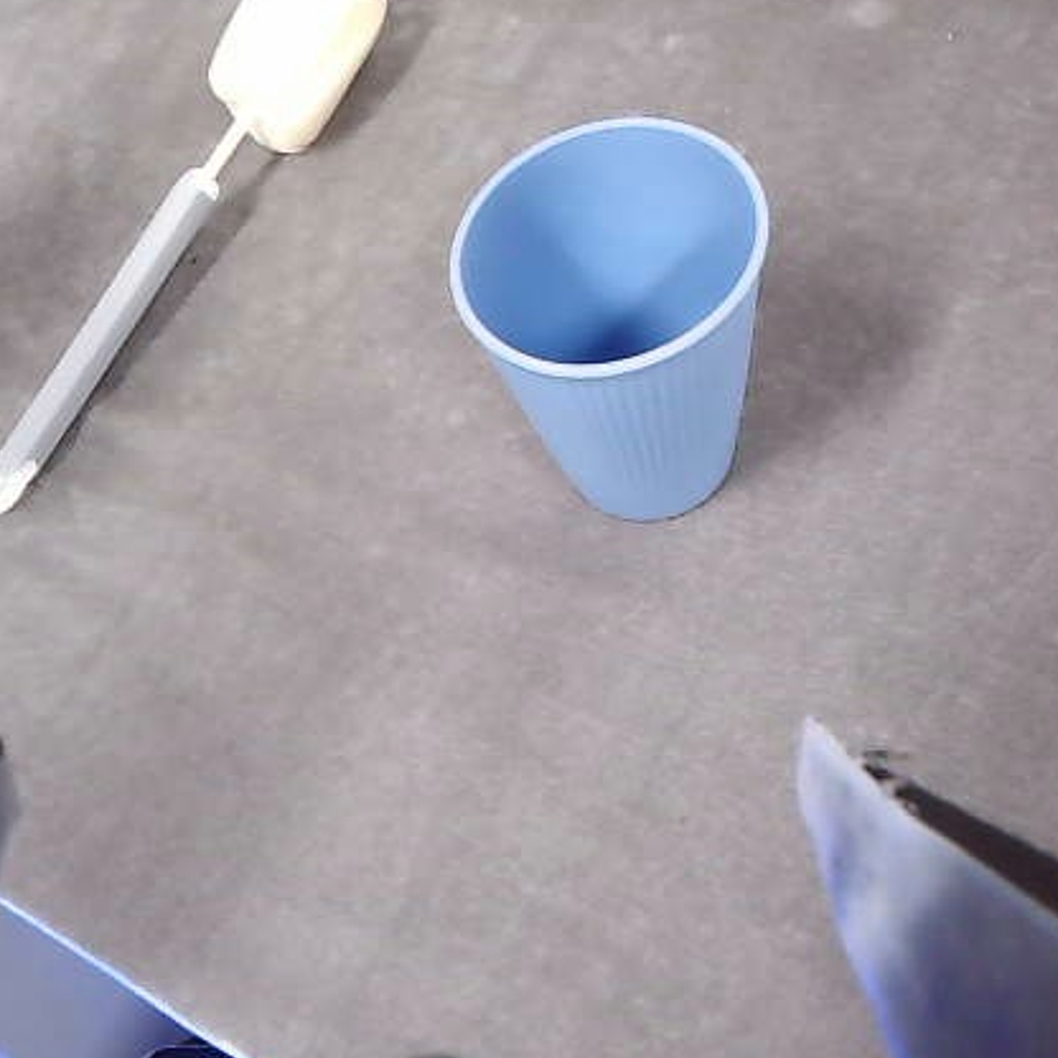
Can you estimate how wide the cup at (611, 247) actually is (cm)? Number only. 7.7
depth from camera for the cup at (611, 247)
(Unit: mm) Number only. 344
